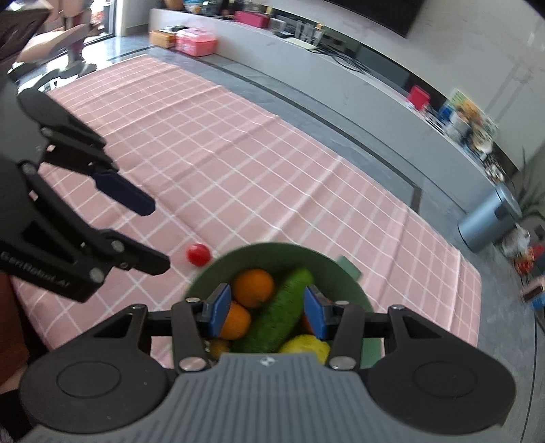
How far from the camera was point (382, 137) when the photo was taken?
1.456 metres

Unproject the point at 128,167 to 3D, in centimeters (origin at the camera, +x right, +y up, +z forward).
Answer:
(-22.1, 9.7, 35.0)

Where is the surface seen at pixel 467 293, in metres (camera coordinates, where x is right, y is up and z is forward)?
(0.412, -0.132, 0.399)

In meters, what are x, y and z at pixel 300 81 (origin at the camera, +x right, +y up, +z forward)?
(0.216, 1.001, 1.513)

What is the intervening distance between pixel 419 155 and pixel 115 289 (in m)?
1.675

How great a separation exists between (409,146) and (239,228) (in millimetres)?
1478

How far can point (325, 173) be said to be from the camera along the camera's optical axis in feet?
1.512

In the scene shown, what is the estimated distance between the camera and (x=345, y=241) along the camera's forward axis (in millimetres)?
383

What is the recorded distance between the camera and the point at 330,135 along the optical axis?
1.336m

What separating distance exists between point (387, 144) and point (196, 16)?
184.9 cm

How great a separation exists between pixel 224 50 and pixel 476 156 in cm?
199.0

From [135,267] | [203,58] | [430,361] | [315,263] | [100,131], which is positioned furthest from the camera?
[203,58]

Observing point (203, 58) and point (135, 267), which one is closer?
point (135, 267)

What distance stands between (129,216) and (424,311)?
47.1 centimetres

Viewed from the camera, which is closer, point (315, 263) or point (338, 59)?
point (315, 263)

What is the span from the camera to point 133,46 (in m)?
1.614

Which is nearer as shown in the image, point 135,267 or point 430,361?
point 430,361

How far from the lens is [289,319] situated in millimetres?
237

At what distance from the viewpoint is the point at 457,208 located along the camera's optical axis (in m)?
1.355

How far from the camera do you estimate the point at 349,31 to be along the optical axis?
1295 mm

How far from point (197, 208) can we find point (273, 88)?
147.8 cm

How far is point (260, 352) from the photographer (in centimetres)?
22.3

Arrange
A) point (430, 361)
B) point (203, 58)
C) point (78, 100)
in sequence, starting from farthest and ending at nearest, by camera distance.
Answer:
1. point (203, 58)
2. point (78, 100)
3. point (430, 361)
